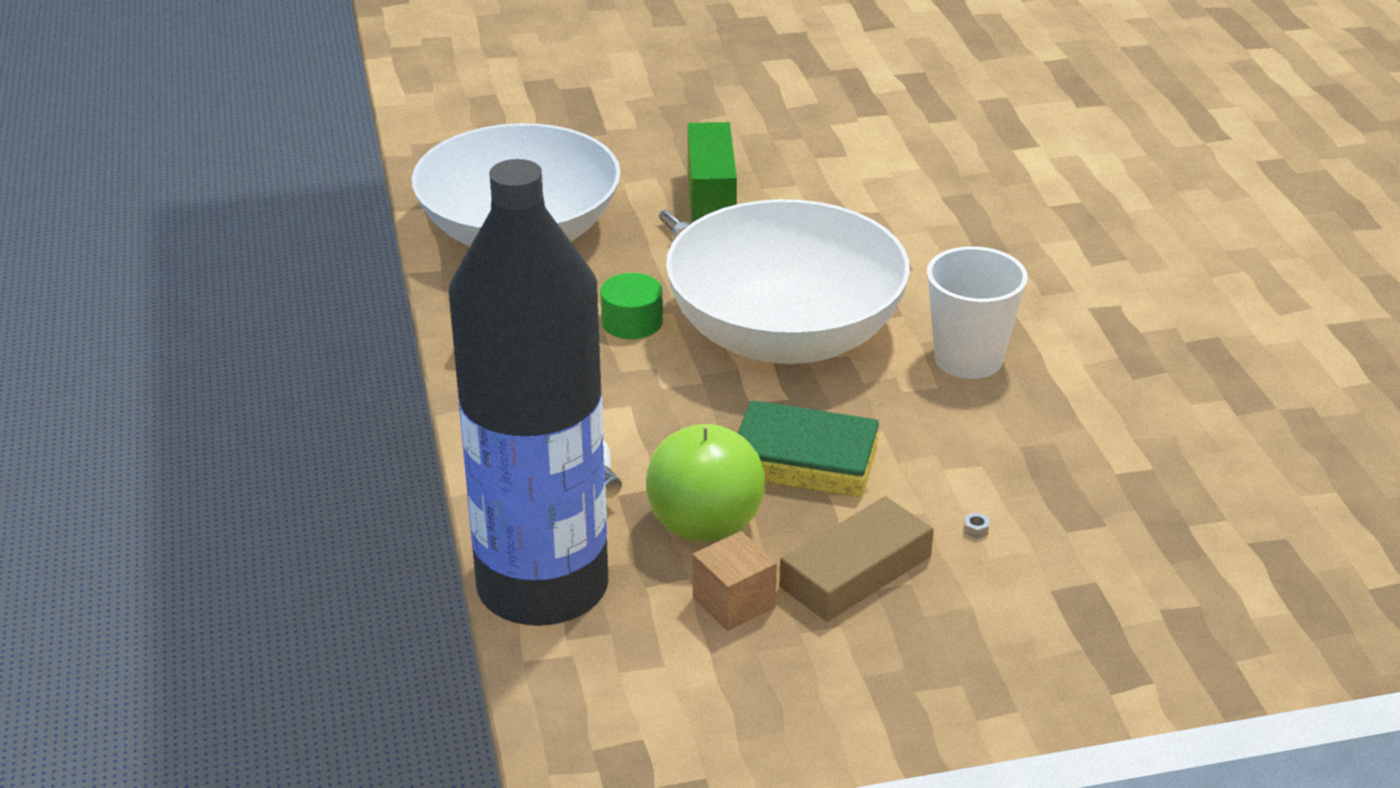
the bowl at (787, 279) distance from lens ... 1.56 m
the nut at (976, 525) distance from lens ... 1.34 m
the spot at (244, 474) distance from lens ... 2.48 m
the cylinder at (631, 305) distance from lens ... 1.50 m
the cup at (970, 322) distance from lens ... 1.43 m
the spot at (750, 269) distance from lens ... 1.56 m
